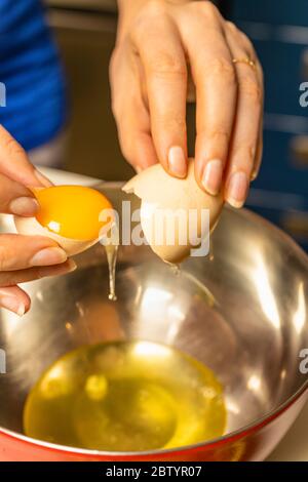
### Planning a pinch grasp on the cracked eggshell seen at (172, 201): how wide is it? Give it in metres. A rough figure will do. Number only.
0.04

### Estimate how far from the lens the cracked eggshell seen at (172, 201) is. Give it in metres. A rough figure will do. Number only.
0.47

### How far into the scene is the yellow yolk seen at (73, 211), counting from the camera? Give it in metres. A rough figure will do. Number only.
0.47

